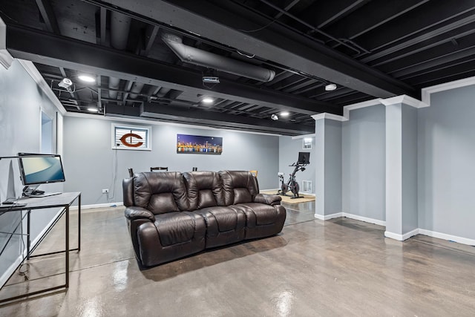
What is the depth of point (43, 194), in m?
2.740
